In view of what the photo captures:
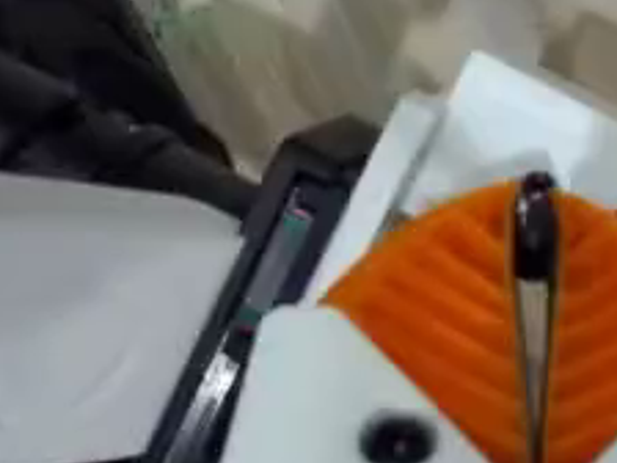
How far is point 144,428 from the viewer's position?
231 mm

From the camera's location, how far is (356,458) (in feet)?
0.384

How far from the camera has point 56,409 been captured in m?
0.210

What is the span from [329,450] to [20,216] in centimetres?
8.7

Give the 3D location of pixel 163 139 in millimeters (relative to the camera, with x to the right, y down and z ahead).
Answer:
(-34, -23, 256)

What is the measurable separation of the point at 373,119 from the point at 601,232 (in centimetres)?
26.0

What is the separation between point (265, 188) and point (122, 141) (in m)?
0.046

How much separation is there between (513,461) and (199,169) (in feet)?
0.483

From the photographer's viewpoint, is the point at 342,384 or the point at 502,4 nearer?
the point at 342,384

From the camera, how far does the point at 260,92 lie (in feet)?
1.393

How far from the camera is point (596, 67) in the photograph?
37.2 centimetres

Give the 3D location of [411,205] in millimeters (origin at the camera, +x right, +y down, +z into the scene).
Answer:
(22, -6, 219)

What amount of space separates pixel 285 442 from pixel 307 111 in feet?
1.008

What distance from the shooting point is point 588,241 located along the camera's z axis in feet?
0.506

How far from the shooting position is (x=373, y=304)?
14.7cm

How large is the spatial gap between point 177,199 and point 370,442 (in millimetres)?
114

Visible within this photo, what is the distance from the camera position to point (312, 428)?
0.122 m

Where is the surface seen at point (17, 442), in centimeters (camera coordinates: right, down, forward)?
(-5.3, 3.9, 20.6)

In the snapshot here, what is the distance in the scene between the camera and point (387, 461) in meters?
0.119
